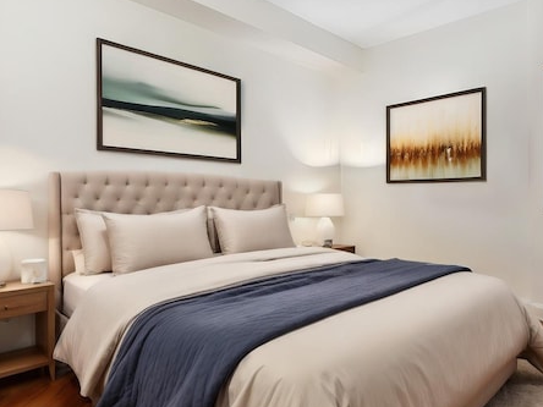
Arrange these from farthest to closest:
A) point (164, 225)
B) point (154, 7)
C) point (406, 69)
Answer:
point (406, 69) → point (154, 7) → point (164, 225)

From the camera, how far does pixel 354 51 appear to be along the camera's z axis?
180 inches

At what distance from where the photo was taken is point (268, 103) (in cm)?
418

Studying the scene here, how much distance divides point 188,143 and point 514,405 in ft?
9.57

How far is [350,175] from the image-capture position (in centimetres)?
483

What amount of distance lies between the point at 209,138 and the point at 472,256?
2768 mm

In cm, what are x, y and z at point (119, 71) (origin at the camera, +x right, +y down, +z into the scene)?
(-114, -100, 308)

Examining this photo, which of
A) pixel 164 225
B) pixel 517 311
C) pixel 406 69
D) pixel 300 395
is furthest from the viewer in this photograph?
pixel 406 69

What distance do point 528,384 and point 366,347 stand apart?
154 cm

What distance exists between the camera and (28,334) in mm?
2651

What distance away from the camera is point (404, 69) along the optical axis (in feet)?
14.1

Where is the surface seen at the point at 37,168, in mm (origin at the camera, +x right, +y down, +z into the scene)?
(-1532, -233, 2706)

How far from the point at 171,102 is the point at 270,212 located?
124 cm

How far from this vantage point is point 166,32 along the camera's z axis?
132 inches

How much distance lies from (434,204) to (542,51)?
1.65 m

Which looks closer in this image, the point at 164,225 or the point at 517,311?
the point at 517,311

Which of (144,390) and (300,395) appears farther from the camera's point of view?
(144,390)

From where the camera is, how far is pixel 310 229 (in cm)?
455

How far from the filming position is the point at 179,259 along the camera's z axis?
2.62 meters

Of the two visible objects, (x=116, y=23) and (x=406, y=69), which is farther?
(x=406, y=69)

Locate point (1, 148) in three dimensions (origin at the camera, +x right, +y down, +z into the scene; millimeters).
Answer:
(-1667, -341, 2569)

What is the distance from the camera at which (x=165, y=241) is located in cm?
259

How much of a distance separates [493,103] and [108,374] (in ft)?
12.4
